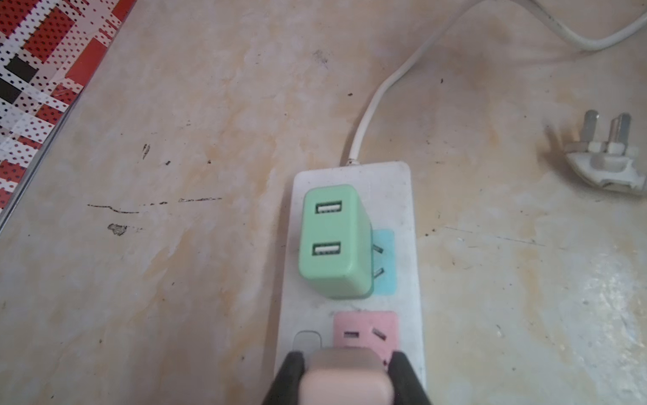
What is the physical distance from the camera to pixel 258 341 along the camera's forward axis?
0.628ft

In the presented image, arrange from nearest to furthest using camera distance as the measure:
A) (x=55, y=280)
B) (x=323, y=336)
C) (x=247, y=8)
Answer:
(x=323, y=336), (x=55, y=280), (x=247, y=8)

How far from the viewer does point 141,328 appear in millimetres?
222

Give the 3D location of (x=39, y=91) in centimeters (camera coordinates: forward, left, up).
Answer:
(39.3, 35.5, 13.1)

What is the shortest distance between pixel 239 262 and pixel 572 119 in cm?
25.3

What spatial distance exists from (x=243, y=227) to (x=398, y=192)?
12.5 centimetres

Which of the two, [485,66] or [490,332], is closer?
[490,332]

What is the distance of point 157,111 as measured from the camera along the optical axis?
1.043ft

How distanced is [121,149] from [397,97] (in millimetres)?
279

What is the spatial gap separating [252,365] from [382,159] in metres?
0.159

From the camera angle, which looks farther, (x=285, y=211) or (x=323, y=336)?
(x=285, y=211)

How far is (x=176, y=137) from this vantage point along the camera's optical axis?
29.4 cm

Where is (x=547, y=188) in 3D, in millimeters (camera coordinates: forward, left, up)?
(171, -143, 8)

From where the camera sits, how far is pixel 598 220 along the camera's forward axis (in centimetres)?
15.6

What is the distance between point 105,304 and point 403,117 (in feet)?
0.896

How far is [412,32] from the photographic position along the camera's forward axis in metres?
0.256

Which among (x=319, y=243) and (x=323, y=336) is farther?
(x=323, y=336)

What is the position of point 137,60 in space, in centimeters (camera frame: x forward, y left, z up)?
(37.0, 22.4, 16.1)

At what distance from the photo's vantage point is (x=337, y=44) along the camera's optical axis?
0.913 feet

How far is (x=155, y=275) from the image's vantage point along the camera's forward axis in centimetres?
23.6

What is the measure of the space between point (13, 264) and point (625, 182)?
479 millimetres

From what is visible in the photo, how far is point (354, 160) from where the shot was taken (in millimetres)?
200

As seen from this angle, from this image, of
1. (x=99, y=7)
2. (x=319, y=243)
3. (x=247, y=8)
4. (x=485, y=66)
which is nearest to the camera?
(x=319, y=243)
